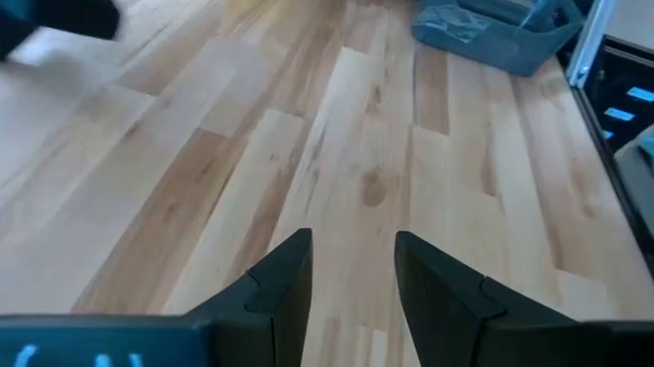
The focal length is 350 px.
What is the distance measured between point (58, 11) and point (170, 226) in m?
0.15

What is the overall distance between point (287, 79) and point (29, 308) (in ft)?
0.88

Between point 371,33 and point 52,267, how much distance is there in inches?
16.07

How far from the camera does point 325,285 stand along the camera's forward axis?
0.740 ft

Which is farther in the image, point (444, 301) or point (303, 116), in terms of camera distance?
point (303, 116)

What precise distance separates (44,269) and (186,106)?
159mm

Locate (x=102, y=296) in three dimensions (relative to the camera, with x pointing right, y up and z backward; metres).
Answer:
(-0.126, -0.063, -0.193)

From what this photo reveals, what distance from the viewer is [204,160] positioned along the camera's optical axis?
0.27 metres

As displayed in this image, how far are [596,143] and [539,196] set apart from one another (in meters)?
0.15

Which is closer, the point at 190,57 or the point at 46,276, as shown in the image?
the point at 46,276

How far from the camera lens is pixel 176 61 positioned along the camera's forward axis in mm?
331

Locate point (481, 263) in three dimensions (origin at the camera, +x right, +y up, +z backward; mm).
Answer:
(117, -61, -263)

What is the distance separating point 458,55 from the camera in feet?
1.53

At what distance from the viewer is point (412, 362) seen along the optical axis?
0.680ft

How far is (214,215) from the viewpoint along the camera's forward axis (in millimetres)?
240

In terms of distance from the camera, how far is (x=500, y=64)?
462mm

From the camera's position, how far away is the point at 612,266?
0.29m

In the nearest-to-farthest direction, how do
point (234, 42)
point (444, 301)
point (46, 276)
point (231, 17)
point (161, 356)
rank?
point (161, 356), point (444, 301), point (46, 276), point (234, 42), point (231, 17)

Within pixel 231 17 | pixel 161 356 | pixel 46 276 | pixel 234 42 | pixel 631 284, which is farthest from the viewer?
pixel 231 17

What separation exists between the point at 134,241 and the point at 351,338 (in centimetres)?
14.7

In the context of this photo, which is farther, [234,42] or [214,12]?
[214,12]

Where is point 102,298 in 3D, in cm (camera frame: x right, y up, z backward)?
(-12.5, -6.4, -19.3)

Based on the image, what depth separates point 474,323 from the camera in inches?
2.42
